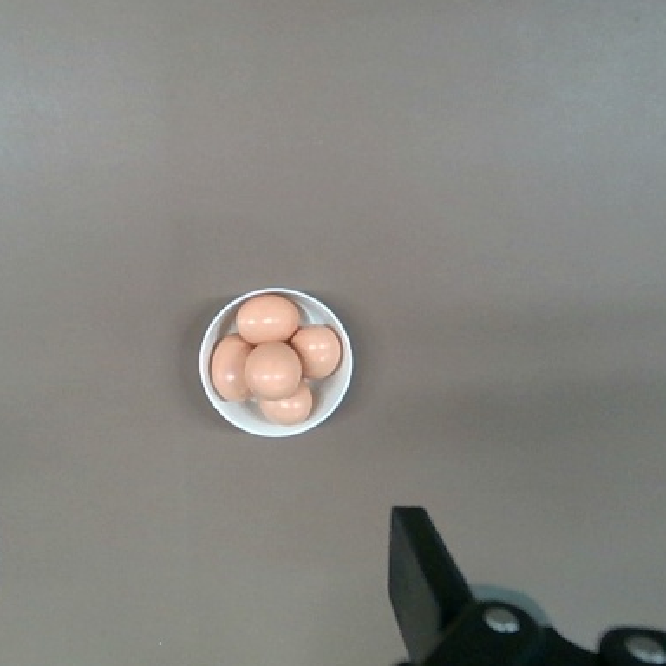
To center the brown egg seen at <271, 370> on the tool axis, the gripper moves 35 millimetres to the right and 49 millimetres down.
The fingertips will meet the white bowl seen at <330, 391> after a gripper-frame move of 83 millimetres to the right, 73 millimetres down and 361 millimetres forward.
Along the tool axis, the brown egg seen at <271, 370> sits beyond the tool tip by 333 millimetres.
